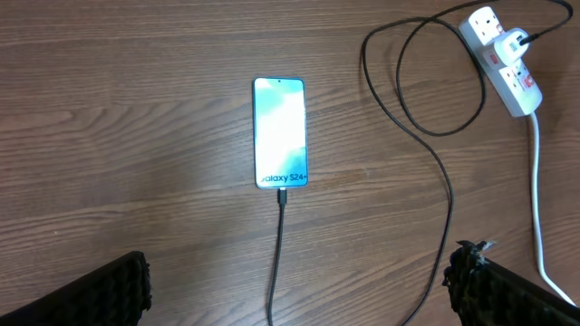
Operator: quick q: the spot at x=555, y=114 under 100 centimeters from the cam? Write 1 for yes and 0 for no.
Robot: 1
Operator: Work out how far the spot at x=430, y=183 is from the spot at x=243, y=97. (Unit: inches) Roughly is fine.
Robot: 13 inches
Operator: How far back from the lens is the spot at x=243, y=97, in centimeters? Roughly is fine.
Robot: 42 centimeters
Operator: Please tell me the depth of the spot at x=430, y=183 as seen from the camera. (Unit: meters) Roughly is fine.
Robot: 0.49 meters
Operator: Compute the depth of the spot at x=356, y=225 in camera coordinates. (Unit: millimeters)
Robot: 455 millimeters
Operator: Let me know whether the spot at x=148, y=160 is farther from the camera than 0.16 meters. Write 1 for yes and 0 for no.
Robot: 1
